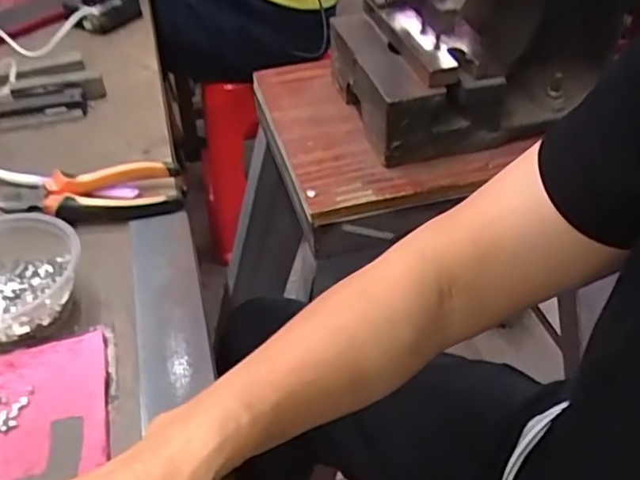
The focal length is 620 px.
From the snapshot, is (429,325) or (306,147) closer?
(429,325)

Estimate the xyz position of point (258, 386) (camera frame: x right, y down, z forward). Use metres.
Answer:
(-0.033, 0.079, 0.332)

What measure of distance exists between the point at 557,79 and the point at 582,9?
7.4 cm

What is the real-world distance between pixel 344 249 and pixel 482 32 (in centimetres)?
26.8

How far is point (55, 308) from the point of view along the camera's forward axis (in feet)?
1.440

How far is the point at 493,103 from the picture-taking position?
63.3 cm

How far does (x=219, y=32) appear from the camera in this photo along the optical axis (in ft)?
3.838

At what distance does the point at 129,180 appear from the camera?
1.841ft

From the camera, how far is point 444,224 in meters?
0.402

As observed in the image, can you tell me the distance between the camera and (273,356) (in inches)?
13.86

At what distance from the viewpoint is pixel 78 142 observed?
622 millimetres

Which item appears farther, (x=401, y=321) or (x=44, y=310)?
(x=44, y=310)

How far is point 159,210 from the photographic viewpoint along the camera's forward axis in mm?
536

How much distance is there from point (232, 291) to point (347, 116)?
403mm

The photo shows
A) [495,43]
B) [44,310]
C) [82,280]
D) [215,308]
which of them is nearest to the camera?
[44,310]

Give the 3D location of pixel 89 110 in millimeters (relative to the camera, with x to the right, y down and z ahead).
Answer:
(-249, -140, 670)

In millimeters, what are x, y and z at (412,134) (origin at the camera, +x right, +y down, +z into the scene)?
(94, -108, 626)

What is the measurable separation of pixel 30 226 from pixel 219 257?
1.031 metres

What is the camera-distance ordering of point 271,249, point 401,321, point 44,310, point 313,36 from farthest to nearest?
1. point 313,36
2. point 271,249
3. point 44,310
4. point 401,321

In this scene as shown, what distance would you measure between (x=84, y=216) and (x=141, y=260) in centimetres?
7.7

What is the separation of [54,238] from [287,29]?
2.964 ft

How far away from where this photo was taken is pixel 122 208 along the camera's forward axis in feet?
1.749

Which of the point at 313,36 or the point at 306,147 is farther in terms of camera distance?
the point at 313,36
